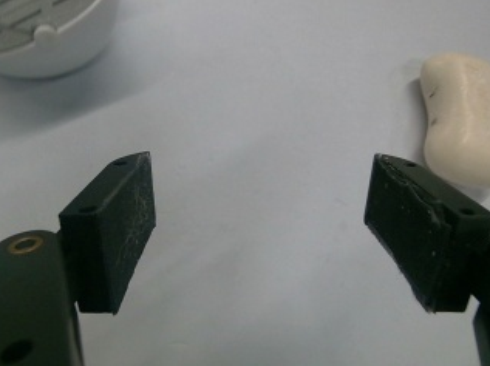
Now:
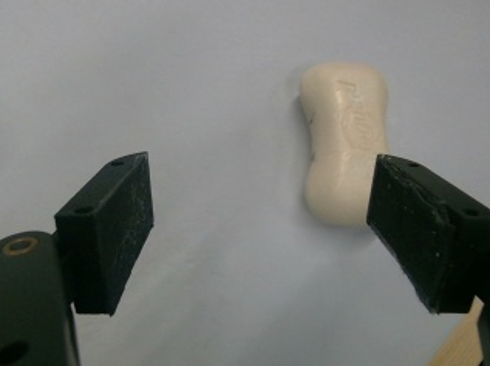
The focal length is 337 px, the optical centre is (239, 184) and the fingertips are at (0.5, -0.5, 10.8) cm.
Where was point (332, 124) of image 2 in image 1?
[458, 95]
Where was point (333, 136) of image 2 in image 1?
[459, 103]
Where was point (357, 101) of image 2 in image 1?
[479, 81]
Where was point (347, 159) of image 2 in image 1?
[471, 122]
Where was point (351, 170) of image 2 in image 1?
[475, 132]
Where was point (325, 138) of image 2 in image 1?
[450, 105]
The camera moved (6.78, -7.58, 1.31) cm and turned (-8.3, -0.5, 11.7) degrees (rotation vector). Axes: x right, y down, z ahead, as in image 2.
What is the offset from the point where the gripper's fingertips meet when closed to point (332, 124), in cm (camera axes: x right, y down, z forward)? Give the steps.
In image 1: (458, 95)
Lens distortion: small
Without the rotation = (458, 95) rotated by (8.3, 0.5, -11.7) degrees = (446, -7)
Shift in y = -7 - 124 = -131 px
Pixels from centre = -7 - 184 = -191 px
Depth = (focal length * move down - pixels from centre * move ahead) / shift = (337 * (-7.58) - (-191) * 1.31) / (-131) = (-2554.46 - (-250.21)) / (-131) = -2304.25 / (-131) = 17.6 cm
Right of the camera = (x - centre x) * depth / focal length = (332 - 239) * 17.6 / 337 = 4.9 cm
Down from the camera = (y - centre y) * depth / focal length = (124 - 184) * 17.6 / 337 = -3.1 cm
From the fingertips = (right, down, depth) - fingertips = (4.9, -3.1, 17.6) - (0.5, -0.5, 10.8) = (4.4, -2.6, 6.8) cm
Would the fingertips close on that exact spot? no
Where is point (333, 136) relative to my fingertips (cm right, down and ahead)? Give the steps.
In image 1: (459, 103)
Lens distortion: small
Without the rotation = (459, 103) rotated by (8.3, 0.5, -11.7) degrees = (449, 2)
Shift in y = 2 - 136 = -134 px
Pixels from centre = 2 - 184 = -182 px
Depth = (focal length * move down - pixels from centre * move ahead) / shift = (337 * (-7.58) - (-182) * 1.31) / (-134) = (-2554.46 - (-238.42)) / (-134) = -2316.04 / (-134) = 17.3 cm
Right of the camera = (x - centre x) * depth / focal length = (333 - 239) * 17.3 / 337 = 4.8 cm
Down from the camera = (y - centre y) * depth / focal length = (136 - 184) * 17.3 / 337 = -2.5 cm
From the fingertips = (right, down, depth) - fingertips = (4.8, -2.5, 17.3) - (0.5, -0.5, 10.8) = (4.3, -2.0, 6.5) cm
Would the fingertips close on that exact spot? no
